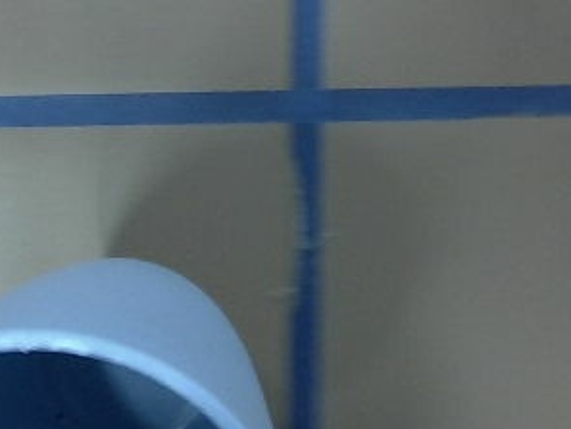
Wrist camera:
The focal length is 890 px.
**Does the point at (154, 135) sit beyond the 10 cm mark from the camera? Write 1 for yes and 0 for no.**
1

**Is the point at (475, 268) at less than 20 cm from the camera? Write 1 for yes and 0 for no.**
0

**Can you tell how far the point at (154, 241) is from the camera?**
27.7 cm

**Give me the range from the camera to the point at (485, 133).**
27.8 cm

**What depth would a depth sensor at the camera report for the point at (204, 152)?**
27.5 cm

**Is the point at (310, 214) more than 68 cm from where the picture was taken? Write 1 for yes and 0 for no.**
0

